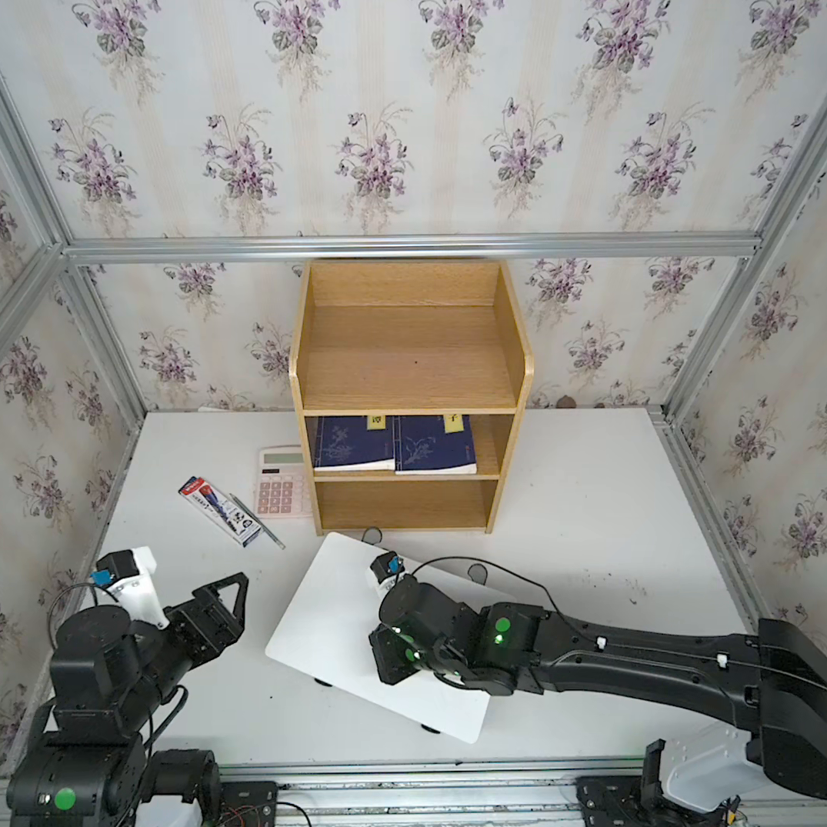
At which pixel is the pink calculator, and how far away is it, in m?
(284, 489), 1.076 m
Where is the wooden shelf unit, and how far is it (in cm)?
(411, 380), 82.5 cm
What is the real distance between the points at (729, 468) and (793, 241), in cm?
41.6
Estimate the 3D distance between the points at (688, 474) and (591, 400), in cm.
25.4
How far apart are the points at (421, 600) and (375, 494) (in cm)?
50.8
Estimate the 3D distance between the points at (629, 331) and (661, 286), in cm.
10.7
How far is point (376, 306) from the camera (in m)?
0.936
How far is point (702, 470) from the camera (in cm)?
119.2
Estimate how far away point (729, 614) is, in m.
0.935
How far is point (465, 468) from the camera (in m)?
0.889
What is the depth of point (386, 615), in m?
0.593
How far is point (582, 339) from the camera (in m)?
1.158
